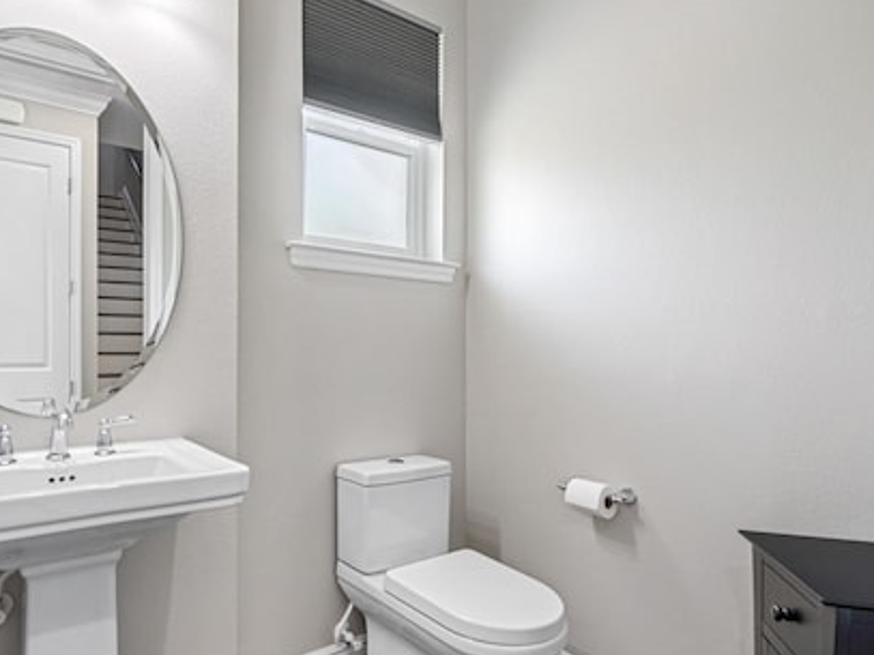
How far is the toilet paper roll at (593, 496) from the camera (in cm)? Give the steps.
Endpoints: (562, 487), (618, 506)
True size ≈ 17.9 cm
Size in the image = √((618 - 562)² + (506 - 487)²) = 59 px
Focal length ≈ 590 px
Depth = focal length × true size / size in the image = 590 × 17.9 / 59 = 179.0 cm
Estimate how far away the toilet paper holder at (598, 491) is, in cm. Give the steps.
Endpoints: (558, 487), (637, 502)
True size ≈ 24.0 cm
Size in the image = √((637 - 558)² + (502 - 487)²) = 80 px
Depth = focal length × true size / size in the image = 590 × 24.0 / 80 = 177.0 cm
